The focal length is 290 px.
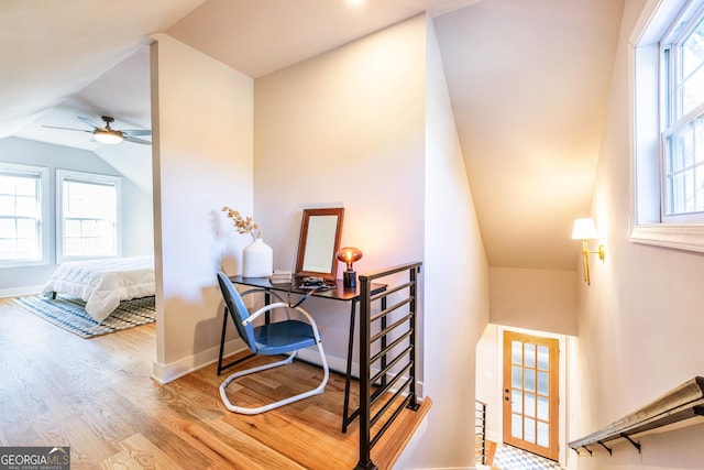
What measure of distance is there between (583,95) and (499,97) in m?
0.55

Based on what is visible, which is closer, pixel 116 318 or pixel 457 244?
pixel 457 244

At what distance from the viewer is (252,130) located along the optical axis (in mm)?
2846

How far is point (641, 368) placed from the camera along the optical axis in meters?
1.46

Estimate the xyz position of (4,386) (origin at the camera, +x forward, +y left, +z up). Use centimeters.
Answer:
(208, 245, -107)

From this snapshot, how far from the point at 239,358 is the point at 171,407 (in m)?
0.74

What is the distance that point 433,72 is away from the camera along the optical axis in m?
2.09

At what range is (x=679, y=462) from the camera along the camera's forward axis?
106 centimetres

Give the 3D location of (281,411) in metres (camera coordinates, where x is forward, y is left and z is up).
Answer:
(1.85, 0.45, -1.10)

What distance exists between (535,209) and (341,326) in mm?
2354

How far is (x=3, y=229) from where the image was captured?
477cm

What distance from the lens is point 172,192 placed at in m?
2.20

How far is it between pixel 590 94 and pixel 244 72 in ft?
9.22

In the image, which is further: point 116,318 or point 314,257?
point 116,318

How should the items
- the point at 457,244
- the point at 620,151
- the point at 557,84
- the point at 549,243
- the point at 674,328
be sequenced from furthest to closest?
the point at 549,243 > the point at 457,244 > the point at 557,84 > the point at 620,151 > the point at 674,328

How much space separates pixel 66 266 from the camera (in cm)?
440

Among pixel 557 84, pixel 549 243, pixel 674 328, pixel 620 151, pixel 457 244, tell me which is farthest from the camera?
pixel 549 243

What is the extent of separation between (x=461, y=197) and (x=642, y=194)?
141 centimetres

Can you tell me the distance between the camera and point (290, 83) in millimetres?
2621

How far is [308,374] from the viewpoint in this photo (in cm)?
233

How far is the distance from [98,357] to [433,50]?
148 inches

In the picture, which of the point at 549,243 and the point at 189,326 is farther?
the point at 549,243

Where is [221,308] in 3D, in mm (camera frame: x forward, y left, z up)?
(2592, 1146, -648)
